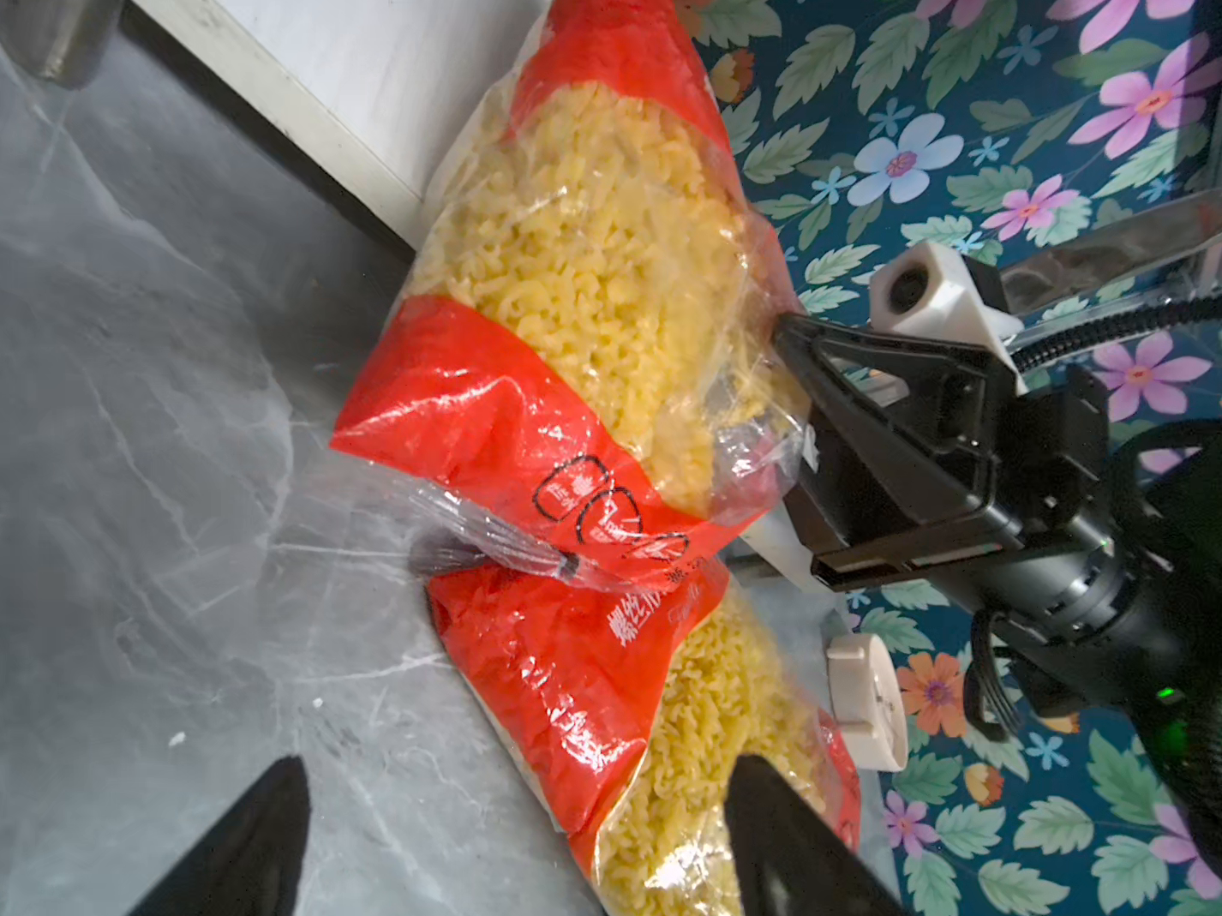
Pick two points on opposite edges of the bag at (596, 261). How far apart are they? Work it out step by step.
Physical size: about 11.6 cm
Endpoints: (441, 197), (769, 333)
Size in pixels = sqrt((769 - 441)^2 + (333 - 197)^2) = 355 px
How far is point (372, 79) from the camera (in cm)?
16.6
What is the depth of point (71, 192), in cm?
15.9
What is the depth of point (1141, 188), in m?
0.527
